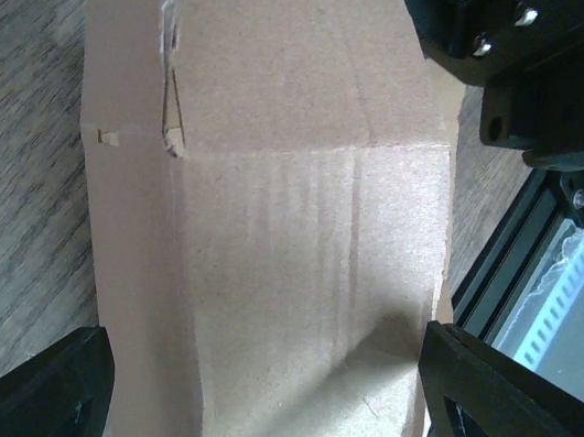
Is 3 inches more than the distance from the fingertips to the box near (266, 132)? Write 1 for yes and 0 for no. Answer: 1
